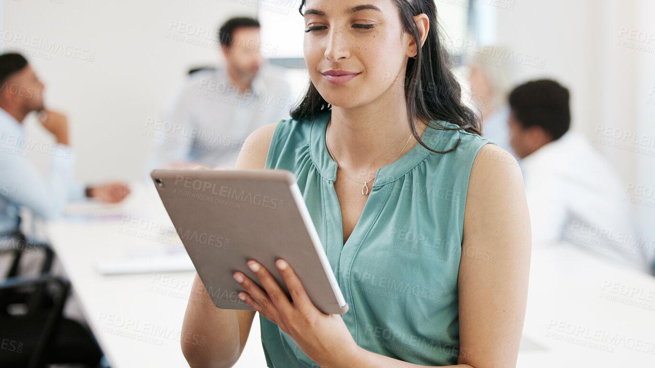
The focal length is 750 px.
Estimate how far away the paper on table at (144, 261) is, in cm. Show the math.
Edge pixels: (96, 267), (191, 261)
Real size ~ 30.9 cm
Size in the image = sqrt((191 - 96)**2 + (267 - 261)**2) = 95 px
Depth = focal length * real size / size in the image = 750 * 30.9 / 95 = 243.9 cm
